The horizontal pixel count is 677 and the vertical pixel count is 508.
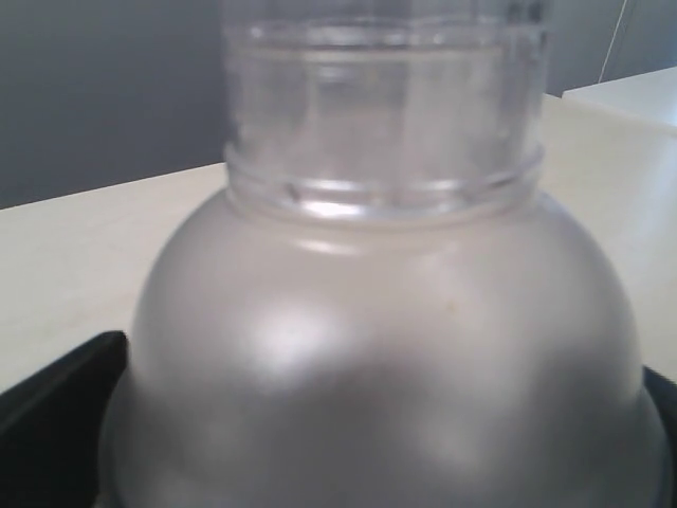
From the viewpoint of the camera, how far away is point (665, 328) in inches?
14.09

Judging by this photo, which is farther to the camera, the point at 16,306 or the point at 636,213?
the point at 636,213

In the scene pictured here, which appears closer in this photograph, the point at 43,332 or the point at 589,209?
the point at 43,332

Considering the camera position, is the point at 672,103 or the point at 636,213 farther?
the point at 672,103

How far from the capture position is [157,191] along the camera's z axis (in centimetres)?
49.5

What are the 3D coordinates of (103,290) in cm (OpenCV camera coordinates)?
(-16.1, 4.1, 36.2)

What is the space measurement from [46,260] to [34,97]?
1.359 feet

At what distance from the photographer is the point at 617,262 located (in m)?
0.427

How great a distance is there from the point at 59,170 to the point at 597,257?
2.317 feet

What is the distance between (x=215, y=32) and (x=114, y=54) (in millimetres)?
151

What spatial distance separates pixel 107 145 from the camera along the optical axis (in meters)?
0.783

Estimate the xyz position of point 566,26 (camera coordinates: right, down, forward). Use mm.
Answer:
(611, -541, 1399)

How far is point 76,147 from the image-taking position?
0.759 m

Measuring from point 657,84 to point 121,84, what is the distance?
0.874m

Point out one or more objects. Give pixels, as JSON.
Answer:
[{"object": "shaker bottle", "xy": [381, 318]}]

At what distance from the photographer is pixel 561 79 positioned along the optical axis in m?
1.512

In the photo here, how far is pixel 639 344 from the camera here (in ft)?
1.120

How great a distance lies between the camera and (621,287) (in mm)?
394
